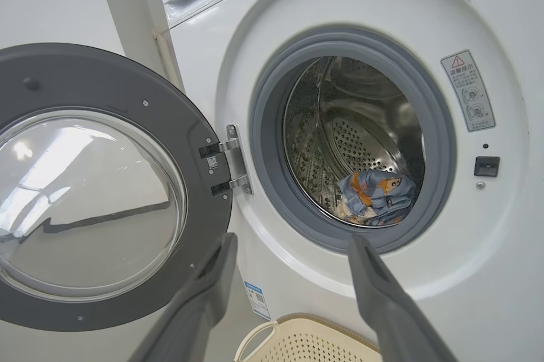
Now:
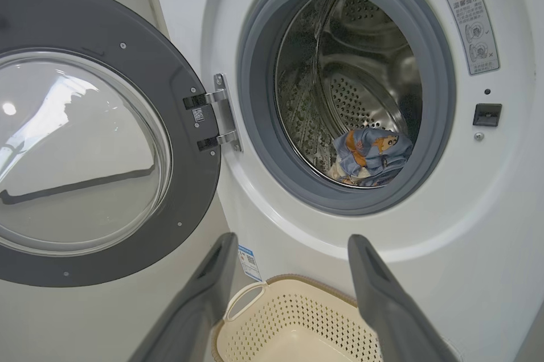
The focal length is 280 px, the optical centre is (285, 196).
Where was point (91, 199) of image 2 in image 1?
[109, 245]
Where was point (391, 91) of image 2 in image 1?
[390, 133]
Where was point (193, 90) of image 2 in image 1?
[208, 141]
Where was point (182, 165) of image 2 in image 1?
[196, 209]
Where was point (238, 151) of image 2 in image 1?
[249, 193]
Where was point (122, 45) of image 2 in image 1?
[145, 102]
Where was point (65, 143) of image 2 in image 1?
[88, 193]
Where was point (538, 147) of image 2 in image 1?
[536, 196]
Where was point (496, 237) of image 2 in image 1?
[504, 278]
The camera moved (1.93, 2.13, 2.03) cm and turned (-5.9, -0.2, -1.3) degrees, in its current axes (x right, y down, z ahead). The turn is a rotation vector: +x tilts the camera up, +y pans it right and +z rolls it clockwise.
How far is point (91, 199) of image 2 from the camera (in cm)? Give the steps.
Match in image 1: (109, 245)
Lens distortion: small
Corrected for the turn = (109, 245) rotated by (5.9, 0.2, 1.3) degrees = (112, 212)
Parallax in x = 112 - 91 = 21 px
Pixels from centre = 112 - 285 = -173 px
Depth = (focal length * move right - pixels from centre * move ahead) / parallax = (280 * 1.93 - (-173) * 2.03) / 21 = (540.4 - (-351.19)) / 21 = 891.59 / 21 = 42.5 cm
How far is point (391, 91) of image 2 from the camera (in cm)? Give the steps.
Match in image 1: (390, 133)
Lens distortion: small
Corrected for the turn = (390, 133) rotated by (5.9, 0.2, 1.3) degrees = (396, 104)
Parallax in y = 104 - 91 = 13 px
Pixels from centre = 104 - 196 = -92 px
Depth = (focal length * move down - pixels from centre * move ahead) / parallax = (280 * 2.13 - (-92) * 2.03) / 13 = (596.4 - (-186.76)) / 13 = 783.16 / 13 = 60.2 cm
